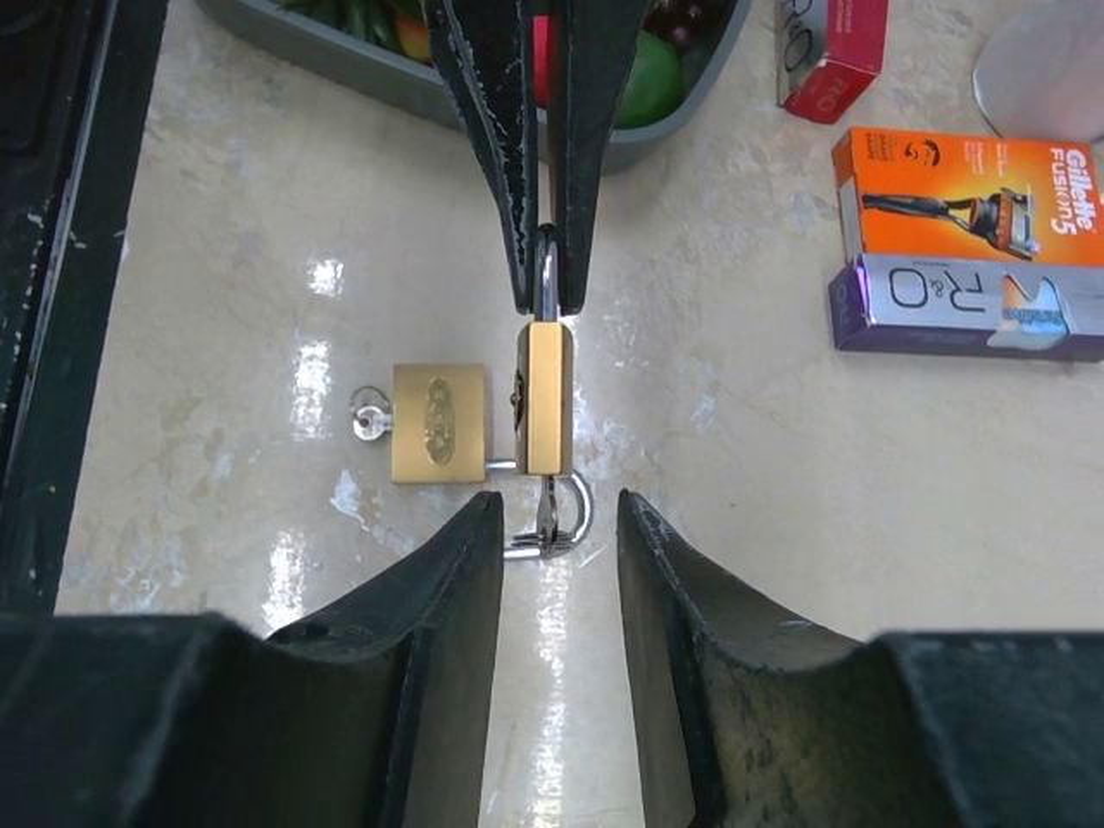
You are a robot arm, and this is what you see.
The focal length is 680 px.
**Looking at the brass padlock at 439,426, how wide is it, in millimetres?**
49 millimetres

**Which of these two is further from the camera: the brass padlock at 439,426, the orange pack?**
the orange pack

